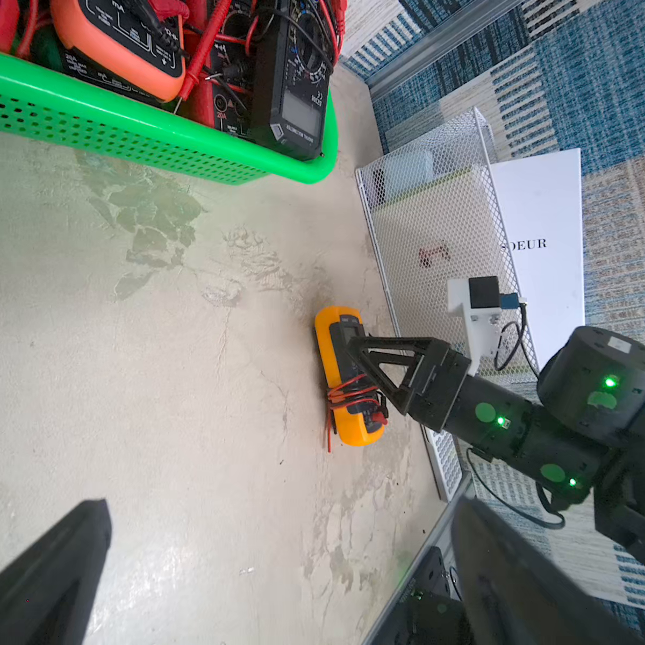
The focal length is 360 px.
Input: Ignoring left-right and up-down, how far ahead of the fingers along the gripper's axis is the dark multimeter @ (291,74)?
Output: About 23.6 centimetres, forward only.
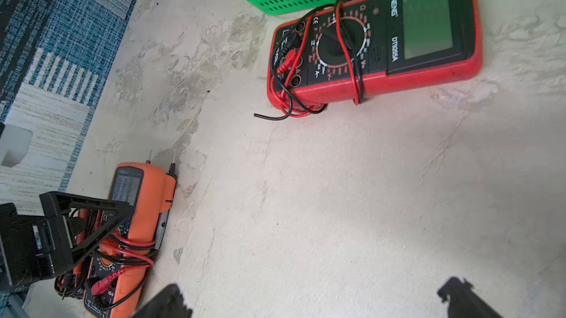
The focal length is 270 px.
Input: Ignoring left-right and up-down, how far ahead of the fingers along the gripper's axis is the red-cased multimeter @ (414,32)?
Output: About 16.6 centimetres, forward only.
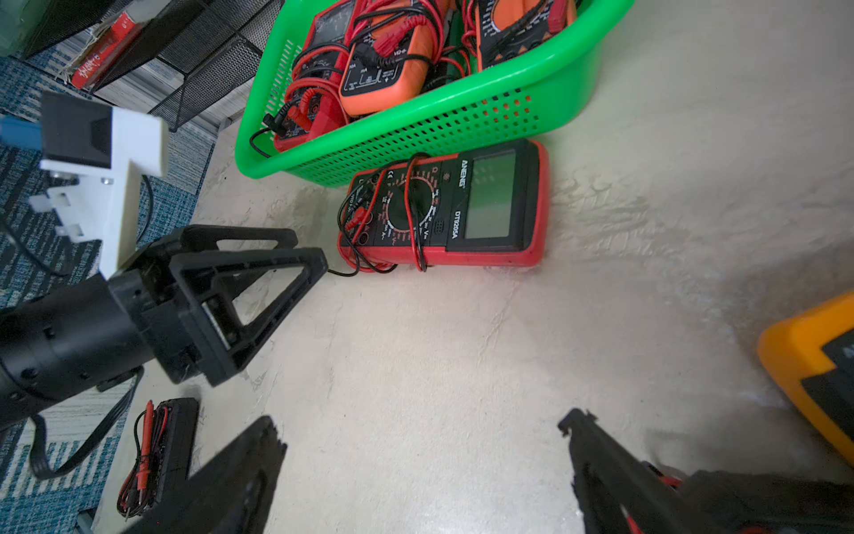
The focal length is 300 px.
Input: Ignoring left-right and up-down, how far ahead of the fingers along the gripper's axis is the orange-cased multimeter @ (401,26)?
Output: About 23.2 centimetres, forward only.
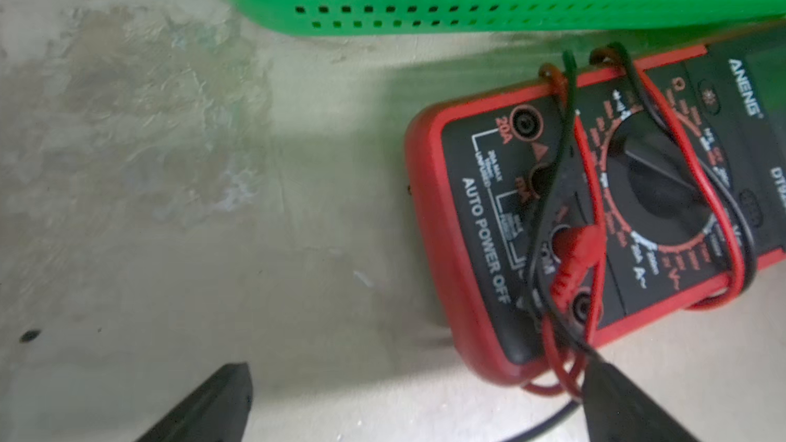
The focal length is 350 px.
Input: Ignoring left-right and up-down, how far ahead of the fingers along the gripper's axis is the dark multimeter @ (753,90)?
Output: About 6.8 centimetres, forward only.
